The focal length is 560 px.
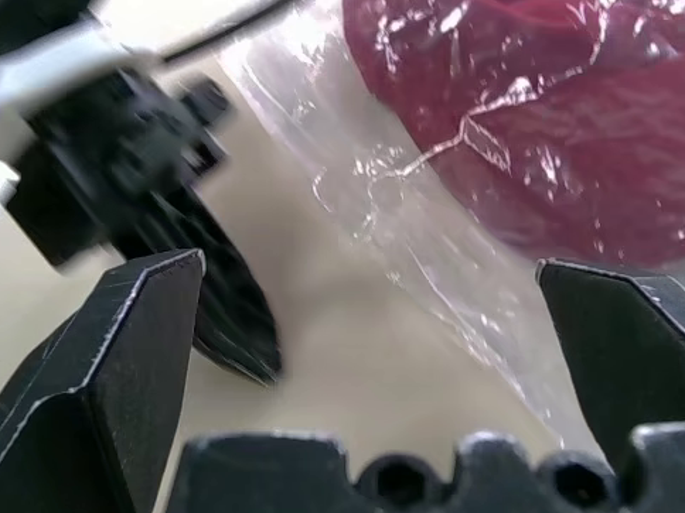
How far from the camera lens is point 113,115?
0.145 meters

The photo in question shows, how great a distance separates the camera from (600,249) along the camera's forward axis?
15.7cm

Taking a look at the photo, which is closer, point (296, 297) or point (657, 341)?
point (657, 341)

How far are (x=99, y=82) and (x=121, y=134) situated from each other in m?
0.014

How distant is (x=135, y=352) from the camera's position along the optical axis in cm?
6.8

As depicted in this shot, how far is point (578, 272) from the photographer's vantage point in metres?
0.091

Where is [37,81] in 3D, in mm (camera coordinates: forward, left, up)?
(133, 75, 43)

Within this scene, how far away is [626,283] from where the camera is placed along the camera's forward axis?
7.7 cm

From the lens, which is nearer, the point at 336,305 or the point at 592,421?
the point at 592,421

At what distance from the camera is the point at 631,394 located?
0.076 metres

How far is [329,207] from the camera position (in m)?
0.197

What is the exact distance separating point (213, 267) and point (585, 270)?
112 millimetres

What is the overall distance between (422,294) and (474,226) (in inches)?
1.08

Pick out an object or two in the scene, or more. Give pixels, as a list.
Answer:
- cap (566, 103)

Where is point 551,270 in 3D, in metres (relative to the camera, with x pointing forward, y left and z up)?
(0.102, -0.038, -0.003)

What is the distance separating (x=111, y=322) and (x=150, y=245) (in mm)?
100

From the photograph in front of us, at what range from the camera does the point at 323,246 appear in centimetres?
18.9
